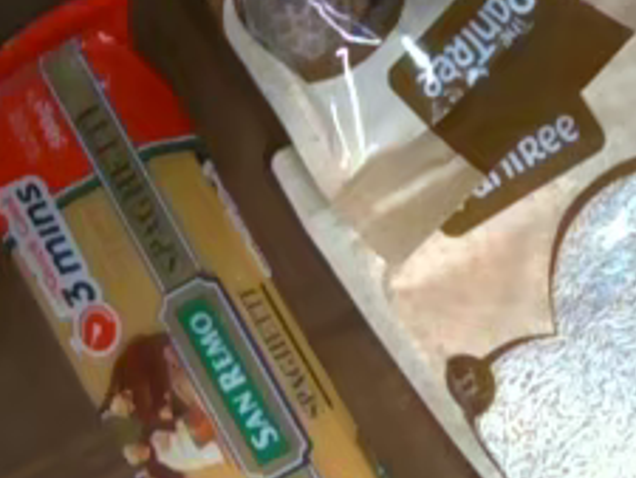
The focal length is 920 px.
Comparing how far the spot at (501, 287) and the spot at (35, 32) are from the camera, the nearer is the spot at (501, 287).
Between the spot at (272, 185) and the spot at (580, 145), the one closer to the camera is the spot at (580, 145).
In this image, the depth of the spot at (298, 74) is roughly 34.3 cm.
